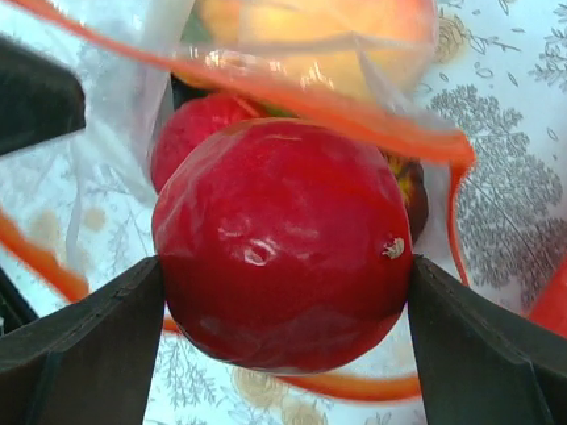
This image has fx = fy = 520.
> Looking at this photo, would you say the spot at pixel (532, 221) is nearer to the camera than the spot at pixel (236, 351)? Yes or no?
no
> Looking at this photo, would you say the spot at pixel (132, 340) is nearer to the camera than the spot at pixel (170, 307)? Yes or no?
yes
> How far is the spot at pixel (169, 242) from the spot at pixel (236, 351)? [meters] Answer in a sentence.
A straight line from the spot at pixel (169, 242) to the spot at pixel (236, 351) would be 0.033 meters long.
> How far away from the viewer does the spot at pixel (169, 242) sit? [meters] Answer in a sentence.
The spot at pixel (169, 242) is at a depth of 0.135 meters.
